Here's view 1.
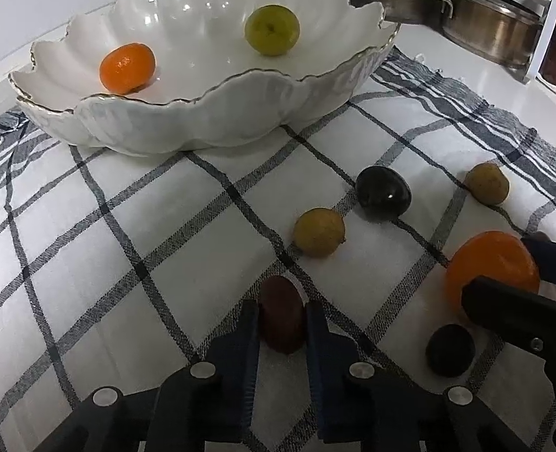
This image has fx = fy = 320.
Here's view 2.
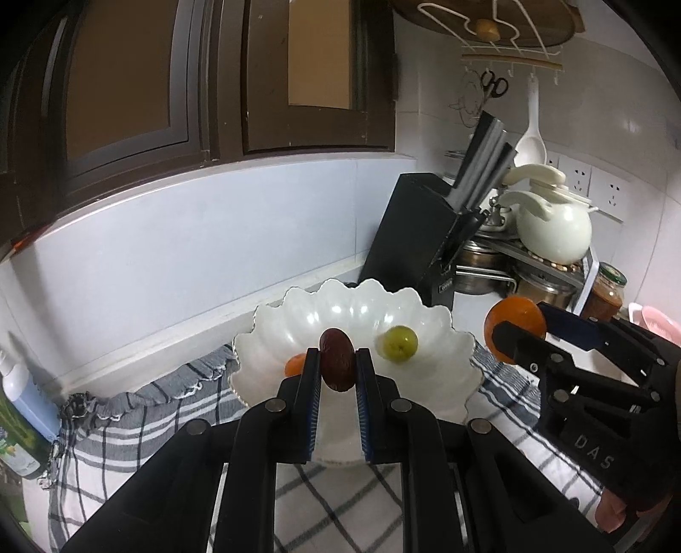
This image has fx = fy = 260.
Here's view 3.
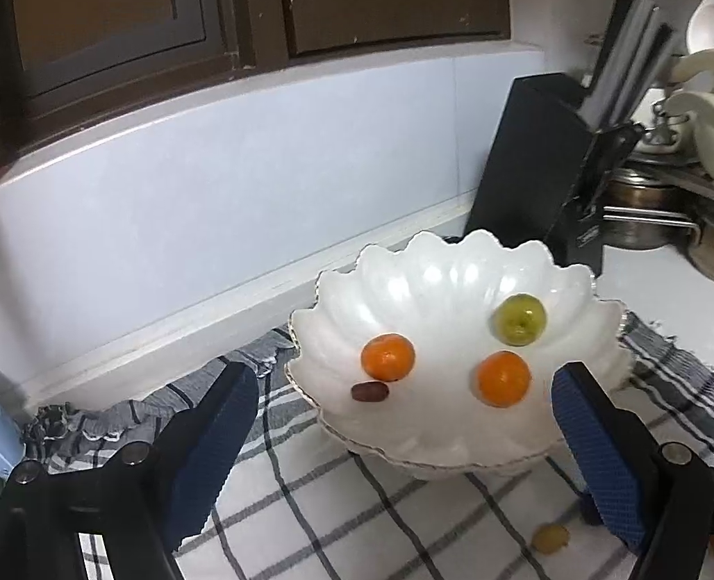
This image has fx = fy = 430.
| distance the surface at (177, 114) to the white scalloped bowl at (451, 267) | 31.2 centimeters |
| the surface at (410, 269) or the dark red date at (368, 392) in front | the dark red date at (368, 392) |
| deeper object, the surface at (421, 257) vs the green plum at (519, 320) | the surface at (421, 257) |
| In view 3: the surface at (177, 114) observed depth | 32.4 centimeters |
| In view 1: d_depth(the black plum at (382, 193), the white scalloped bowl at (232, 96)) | 2.7 centimeters |
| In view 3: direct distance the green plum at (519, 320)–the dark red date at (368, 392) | 14.8 centimeters |
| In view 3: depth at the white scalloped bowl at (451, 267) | 44.7 centimeters |
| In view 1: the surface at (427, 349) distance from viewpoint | 11.5 centimeters |
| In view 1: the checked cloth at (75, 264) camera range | 14.3 centimeters |
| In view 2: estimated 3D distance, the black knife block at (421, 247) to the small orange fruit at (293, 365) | 23.2 centimeters |
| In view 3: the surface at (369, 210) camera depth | 48.3 centimeters |
